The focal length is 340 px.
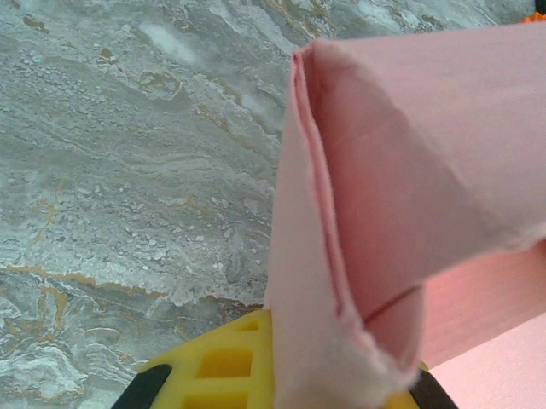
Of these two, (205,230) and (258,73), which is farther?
(258,73)

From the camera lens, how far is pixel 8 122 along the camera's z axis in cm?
15.7

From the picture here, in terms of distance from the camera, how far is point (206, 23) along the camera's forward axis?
0.650 ft

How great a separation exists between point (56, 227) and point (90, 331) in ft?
0.175

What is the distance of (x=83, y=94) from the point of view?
0.170 meters

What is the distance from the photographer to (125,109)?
0.579 feet

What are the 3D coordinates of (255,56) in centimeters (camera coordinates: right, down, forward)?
(-1.3, -9.2, 20.8)

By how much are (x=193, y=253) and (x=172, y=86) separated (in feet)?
0.308

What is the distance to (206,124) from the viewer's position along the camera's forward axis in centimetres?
19.2

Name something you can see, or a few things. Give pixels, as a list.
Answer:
- box (409, 170)

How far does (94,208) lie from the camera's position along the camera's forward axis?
0.545ft

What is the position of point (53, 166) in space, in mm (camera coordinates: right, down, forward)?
(-109, -19, 162)

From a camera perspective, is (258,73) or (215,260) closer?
(215,260)

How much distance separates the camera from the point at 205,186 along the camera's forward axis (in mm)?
188

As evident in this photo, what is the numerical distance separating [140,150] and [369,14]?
193mm

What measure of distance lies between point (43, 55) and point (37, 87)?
0.056 ft

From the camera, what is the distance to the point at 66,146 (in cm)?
16.5
